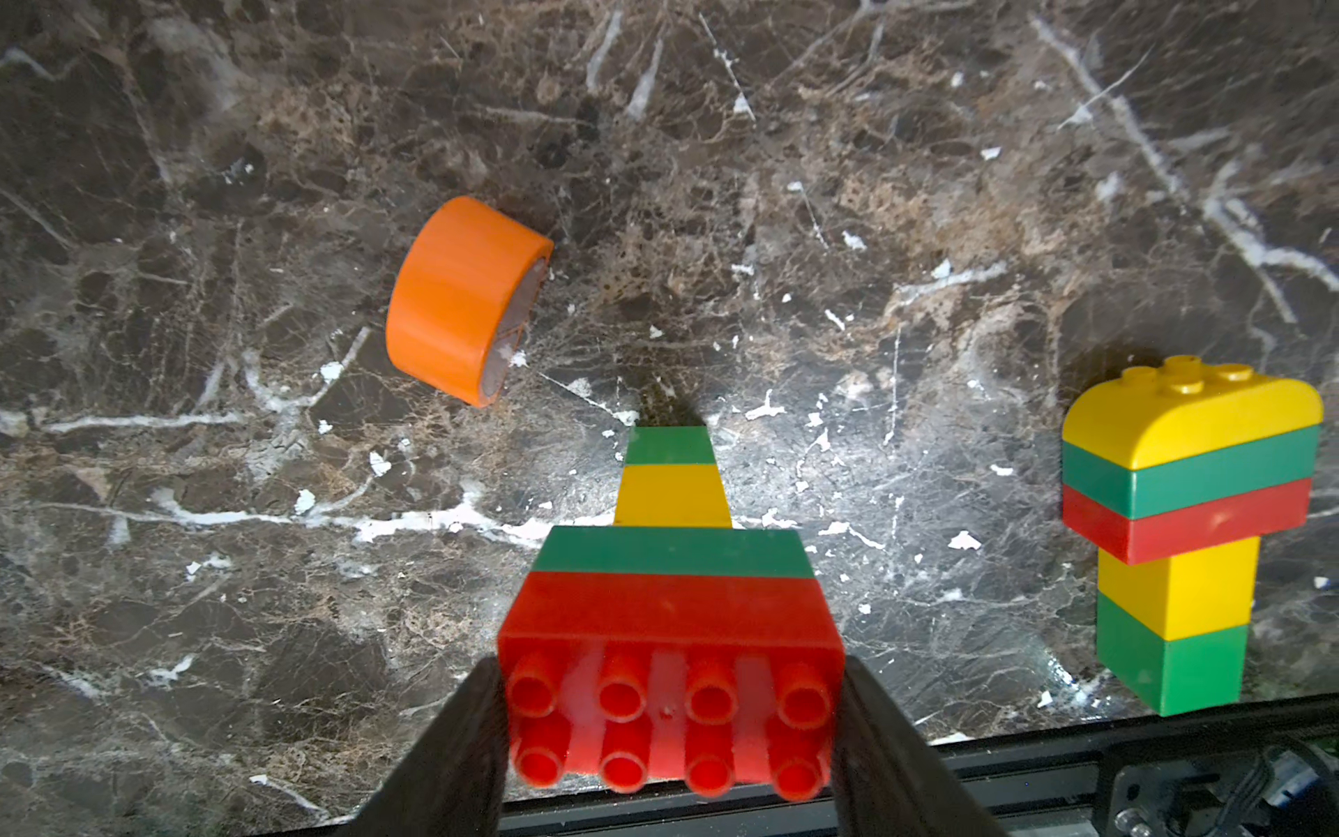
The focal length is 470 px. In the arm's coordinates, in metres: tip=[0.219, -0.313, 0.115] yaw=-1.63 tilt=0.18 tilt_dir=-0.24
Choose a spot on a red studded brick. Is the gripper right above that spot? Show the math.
Red studded brick: at (671, 615)
Where the gripper would land: (664, 684)
Error right in the picture ~ 0.002 m
Error up in the picture ~ 0.017 m
Picture right, in the arm's axes = (cos(yaw), sin(yaw)) = (cos(-1.63), sin(-1.63)) = (-0.059, -0.998)
Picture up, in the arm's axes = (-sin(yaw), cos(yaw)) = (0.998, -0.059)
Move = error right * picture right + error up * picture up = 0.002 * (-0.059, -0.998) + 0.017 * (0.998, -0.059) = (0.017, -0.003) m
Goal = tip + move = (0.219, -0.313) + (0.017, -0.003) = (0.236, -0.316) m
Distance to move = sqrt(0.017**2 + (-0.003)**2) = 0.017 m
Lined up (within 0.02 m)? 0.017 < 0.02, so yes
